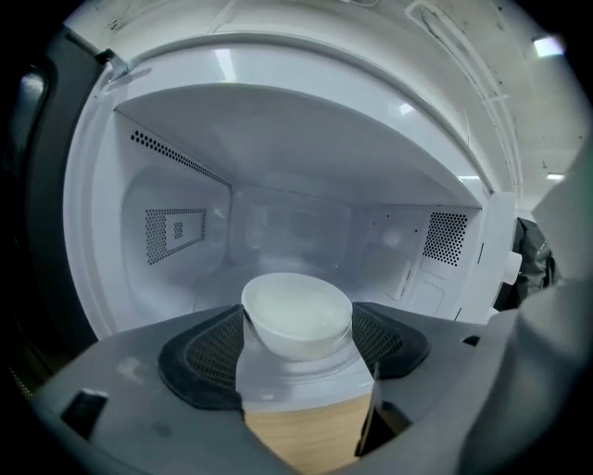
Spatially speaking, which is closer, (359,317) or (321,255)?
(359,317)

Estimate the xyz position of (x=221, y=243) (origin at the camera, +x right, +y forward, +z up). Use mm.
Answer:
(-151, 255, -16)

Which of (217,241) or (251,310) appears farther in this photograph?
(217,241)

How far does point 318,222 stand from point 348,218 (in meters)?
0.074

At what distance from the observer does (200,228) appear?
192 millimetres

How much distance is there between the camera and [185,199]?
0.146 meters

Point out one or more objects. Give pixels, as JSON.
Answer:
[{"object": "white bowl", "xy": [296, 311]}]

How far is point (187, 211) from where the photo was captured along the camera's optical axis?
0.155 metres

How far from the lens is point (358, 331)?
0.246 feet

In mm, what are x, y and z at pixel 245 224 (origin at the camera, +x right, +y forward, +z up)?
(-114, 289, 22)

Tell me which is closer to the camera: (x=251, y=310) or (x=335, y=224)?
(x=251, y=310)

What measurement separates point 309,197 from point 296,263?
15.1cm

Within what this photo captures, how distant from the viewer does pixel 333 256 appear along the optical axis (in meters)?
0.326

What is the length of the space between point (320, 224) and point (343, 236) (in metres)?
0.063

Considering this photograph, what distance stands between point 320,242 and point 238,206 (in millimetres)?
197

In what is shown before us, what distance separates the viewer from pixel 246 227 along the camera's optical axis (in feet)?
0.953

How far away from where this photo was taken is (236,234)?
28.7cm

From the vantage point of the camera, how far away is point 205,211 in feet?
0.645
